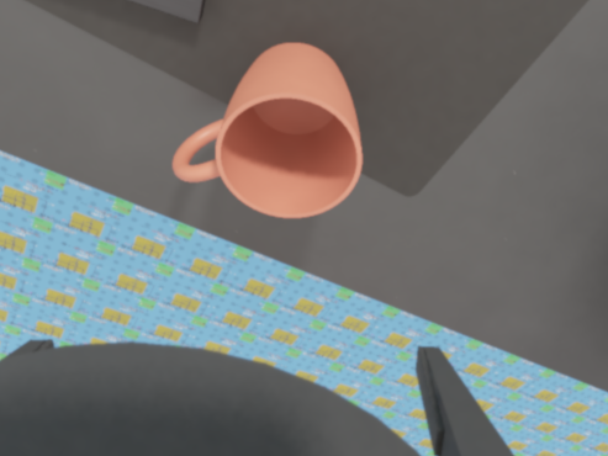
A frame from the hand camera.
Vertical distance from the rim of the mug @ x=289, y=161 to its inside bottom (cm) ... 8 centimeters
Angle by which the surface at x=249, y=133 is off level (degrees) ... 83°
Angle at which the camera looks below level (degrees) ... 50°
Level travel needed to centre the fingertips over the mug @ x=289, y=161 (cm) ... 7 centimeters
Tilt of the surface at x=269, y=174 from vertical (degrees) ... 4°
